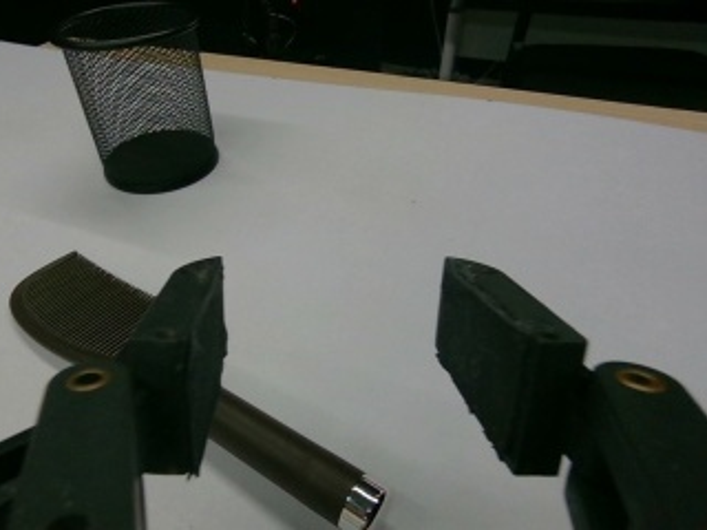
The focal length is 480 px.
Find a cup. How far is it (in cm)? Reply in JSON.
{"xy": [127, 43], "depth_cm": 25.9}
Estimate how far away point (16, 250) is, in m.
0.287
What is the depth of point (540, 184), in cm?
30.9
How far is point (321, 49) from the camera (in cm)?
190.8
